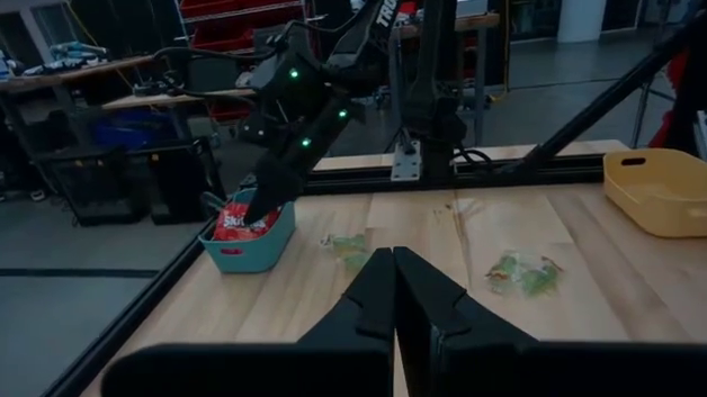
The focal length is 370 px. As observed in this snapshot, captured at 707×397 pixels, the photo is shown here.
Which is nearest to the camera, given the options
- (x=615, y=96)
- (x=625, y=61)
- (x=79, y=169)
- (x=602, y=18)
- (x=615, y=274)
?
(x=615, y=274)

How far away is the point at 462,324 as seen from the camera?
0.062 m

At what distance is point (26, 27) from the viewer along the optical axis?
3658mm

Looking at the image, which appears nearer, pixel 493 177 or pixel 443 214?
pixel 443 214

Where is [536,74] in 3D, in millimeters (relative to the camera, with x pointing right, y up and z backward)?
(2178, 1475, -4322)

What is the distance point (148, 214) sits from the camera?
102.63 inches

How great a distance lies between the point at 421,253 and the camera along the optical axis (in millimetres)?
482

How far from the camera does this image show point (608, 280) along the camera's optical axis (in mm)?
396

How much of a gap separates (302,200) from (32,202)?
363.6cm

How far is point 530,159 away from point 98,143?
3.279 meters

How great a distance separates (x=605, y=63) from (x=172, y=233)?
16.421ft

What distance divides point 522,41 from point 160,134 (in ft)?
15.934

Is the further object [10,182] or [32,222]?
[10,182]

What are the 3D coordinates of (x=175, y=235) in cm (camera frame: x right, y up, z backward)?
(-113.9, -23.8, -231.4)

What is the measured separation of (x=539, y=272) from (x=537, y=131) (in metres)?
2.771

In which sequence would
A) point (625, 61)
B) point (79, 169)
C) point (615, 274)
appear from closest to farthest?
point (615, 274)
point (79, 169)
point (625, 61)

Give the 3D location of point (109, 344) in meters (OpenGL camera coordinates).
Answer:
(-0.268, -0.161, -0.395)

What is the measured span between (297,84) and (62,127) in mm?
3751

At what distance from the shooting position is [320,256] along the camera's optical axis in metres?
0.507

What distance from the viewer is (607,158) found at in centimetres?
54.0

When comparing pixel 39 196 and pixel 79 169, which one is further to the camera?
pixel 39 196

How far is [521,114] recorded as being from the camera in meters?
3.215

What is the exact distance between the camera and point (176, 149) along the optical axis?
2246 millimetres
